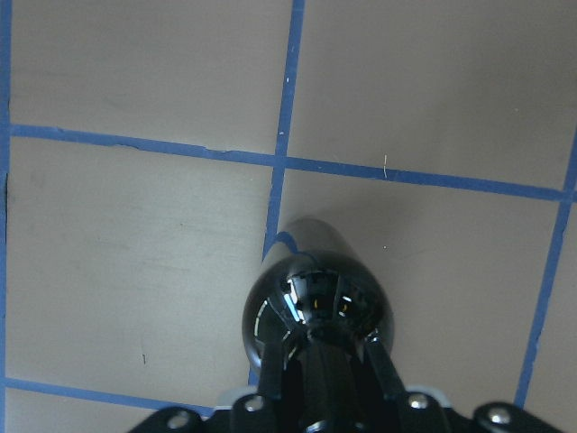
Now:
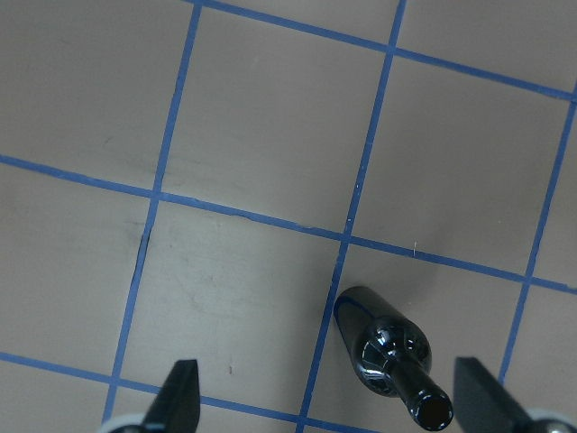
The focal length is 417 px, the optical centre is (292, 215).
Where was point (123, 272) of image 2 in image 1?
out of view
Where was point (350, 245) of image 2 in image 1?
[287, 171]
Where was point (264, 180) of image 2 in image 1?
[149, 89]
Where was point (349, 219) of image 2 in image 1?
[281, 133]
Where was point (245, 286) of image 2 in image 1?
[146, 244]
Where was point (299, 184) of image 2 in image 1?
[201, 87]
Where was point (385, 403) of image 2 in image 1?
hidden
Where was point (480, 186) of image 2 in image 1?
[480, 55]
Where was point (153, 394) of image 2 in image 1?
[51, 396]
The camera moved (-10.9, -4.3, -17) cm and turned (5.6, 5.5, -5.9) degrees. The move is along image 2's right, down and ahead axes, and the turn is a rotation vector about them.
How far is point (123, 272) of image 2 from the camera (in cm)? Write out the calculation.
Same point in image 1: out of view, so can't triangulate
Depth ~ 51.3 cm
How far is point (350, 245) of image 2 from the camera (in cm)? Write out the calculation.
Same point in image 1: (287, 171)
Lens distortion: small
Without the rotation = (287, 171) rotated by (-5.6, -5.5, 5.9) degrees = (249, 209)
Shift in x = 249 - 350 = -101 px
Pixels from centre = 249 - 292 = -43 px
Depth = (focal length * move right - pixels from centre * move ahead) / shift = (417 * (-10.9) - (-43) * (-17)) / (-101) = (-4545.3 - 731) / (-101) = -5276.3 / (-101) = 52.2 cm
